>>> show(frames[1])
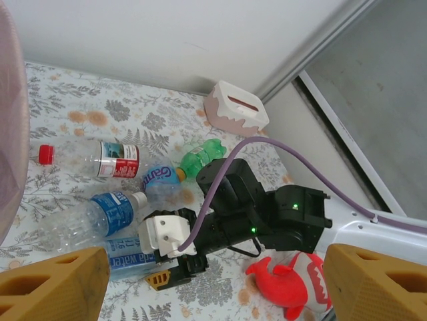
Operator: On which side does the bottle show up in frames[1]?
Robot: left
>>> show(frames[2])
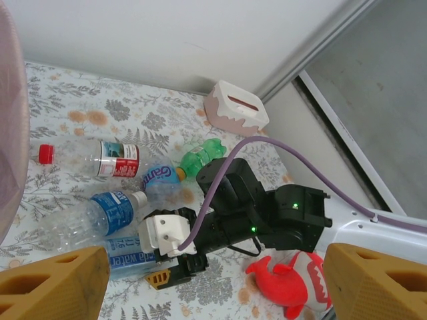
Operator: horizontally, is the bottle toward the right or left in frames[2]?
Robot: left
